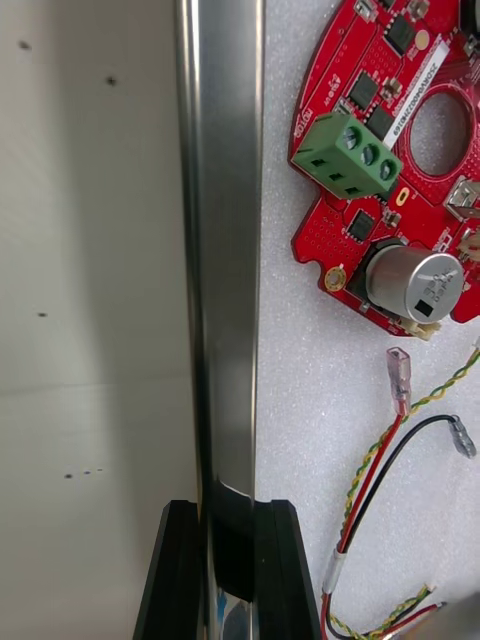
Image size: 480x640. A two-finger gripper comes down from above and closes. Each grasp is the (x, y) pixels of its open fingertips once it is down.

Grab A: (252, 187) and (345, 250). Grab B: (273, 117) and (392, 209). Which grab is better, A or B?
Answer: B

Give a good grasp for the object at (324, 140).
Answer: [[308, 208], [377, 108]]

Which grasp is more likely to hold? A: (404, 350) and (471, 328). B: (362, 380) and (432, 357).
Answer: B

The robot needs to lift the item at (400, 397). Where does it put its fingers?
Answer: [[364, 385], [429, 364]]

